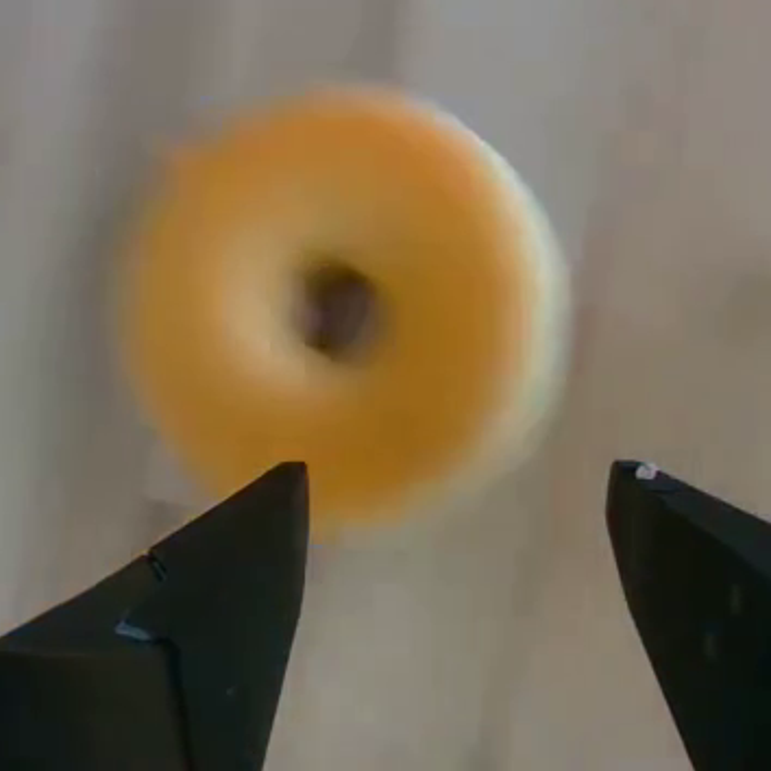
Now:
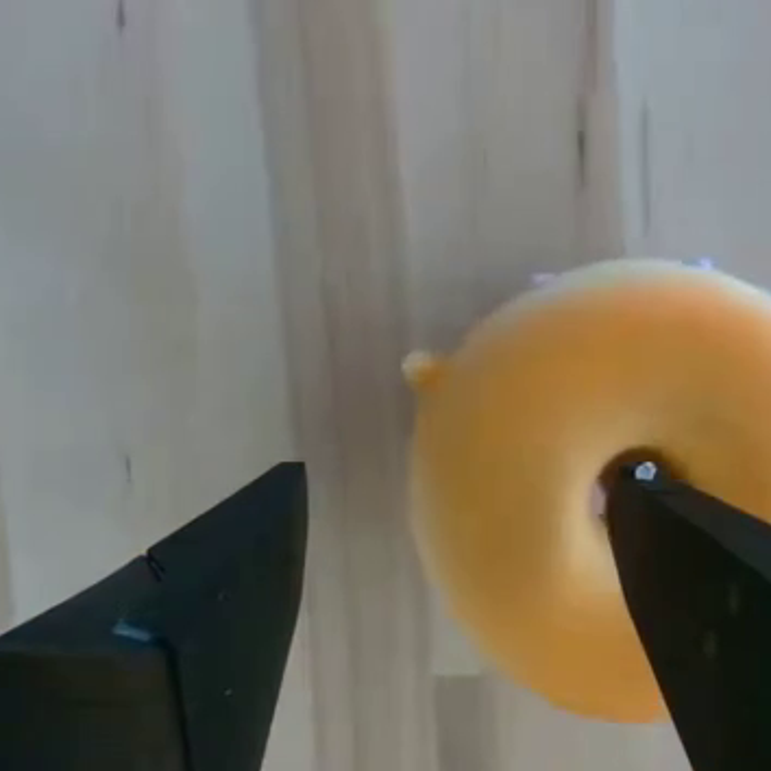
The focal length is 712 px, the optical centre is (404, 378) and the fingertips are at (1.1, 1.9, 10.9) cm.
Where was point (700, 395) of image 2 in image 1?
[391, 216]
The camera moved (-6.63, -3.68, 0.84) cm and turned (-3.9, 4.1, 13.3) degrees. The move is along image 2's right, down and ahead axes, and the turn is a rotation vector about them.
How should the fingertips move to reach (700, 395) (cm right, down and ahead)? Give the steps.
Match in image 1: (391, 216)
Lens distortion: small
Corrected for the turn = (391, 216) rotated by (3.9, -4.1, -13.3) degrees = (296, 177)
Disparity in x = 296 - 700 = -404 px
Pixels from centre = 296 - 404 = -108 px
Depth = (focal length · move right - pixels from centre · move ahead) / disparity = (712 · (-6.63) - (-108) · 0.84) / (-404) = (-4720.56 - (-90.72)) / (-404) = -4629.84 / (-404) = 11.5 cm
Right of the camera = (x - centre x) · depth / focal length = (700 - 404) · 11.5 / 712 = 4.8 cm
Down from the camera = (y - centre y) · depth / focal length = (395 - 378) · 11.5 / 712 = 0.3 cm
Offset = (right, down, depth) - fingertips = (4.8, 0.3, 11.5) - (1.1, 1.9, 10.9) = (3.7, -1.6, 0.6) cm
Would closing now pinch that exact spot? maybe
